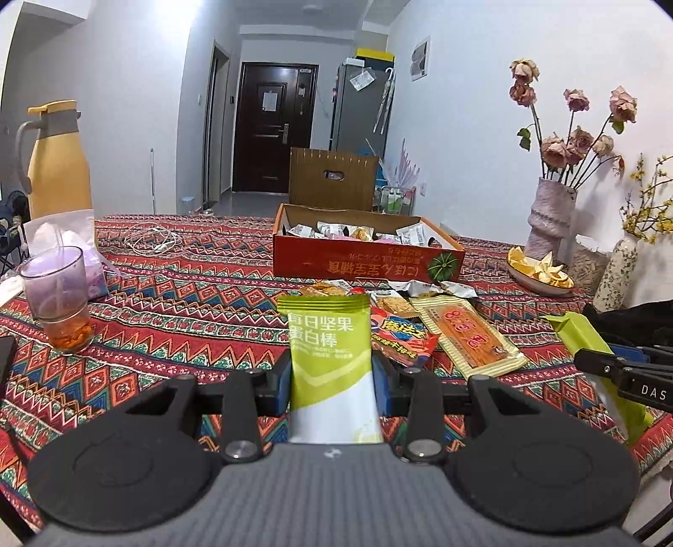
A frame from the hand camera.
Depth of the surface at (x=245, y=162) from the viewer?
About 452.3 centimeters.
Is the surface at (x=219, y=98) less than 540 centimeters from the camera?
Yep.
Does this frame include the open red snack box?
Yep.
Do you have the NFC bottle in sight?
Nope.
